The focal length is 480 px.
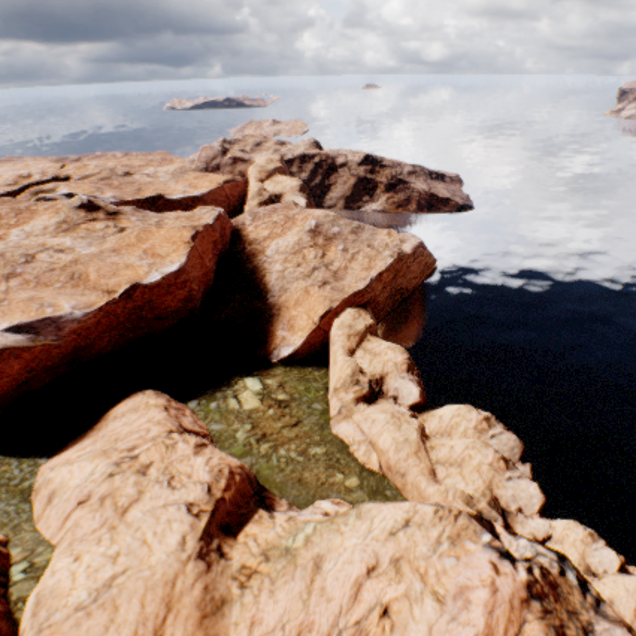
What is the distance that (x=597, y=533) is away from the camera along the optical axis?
3037 cm

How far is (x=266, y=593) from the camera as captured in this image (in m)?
23.0

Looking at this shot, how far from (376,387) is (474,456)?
9.88 m

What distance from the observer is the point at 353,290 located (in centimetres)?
4798

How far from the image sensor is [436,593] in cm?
1944

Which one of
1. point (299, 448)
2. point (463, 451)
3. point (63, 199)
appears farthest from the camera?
point (63, 199)

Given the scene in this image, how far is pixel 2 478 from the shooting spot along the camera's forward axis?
3110cm

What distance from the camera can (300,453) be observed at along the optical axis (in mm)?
34884

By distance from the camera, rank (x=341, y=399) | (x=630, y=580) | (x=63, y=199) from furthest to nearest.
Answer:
(x=63, y=199) > (x=341, y=399) > (x=630, y=580)

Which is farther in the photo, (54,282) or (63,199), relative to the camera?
(63,199)

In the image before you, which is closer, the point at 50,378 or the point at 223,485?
the point at 223,485

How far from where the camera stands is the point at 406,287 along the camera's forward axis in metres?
54.7

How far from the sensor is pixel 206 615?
73.5 ft

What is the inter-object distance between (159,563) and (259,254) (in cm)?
4233

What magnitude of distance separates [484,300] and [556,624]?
41.5 metres

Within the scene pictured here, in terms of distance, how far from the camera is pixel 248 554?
24861mm

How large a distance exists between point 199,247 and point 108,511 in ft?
89.1

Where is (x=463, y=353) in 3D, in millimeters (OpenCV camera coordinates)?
(14900, 3448, 47647)

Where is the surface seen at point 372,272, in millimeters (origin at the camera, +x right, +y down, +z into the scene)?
(6028, -5039, 50859)

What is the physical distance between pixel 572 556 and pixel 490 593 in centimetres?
1205

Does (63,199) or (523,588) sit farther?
(63,199)

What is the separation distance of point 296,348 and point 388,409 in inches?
475

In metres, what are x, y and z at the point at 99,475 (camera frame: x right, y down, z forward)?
(-11.22, 8.03, 28.16)
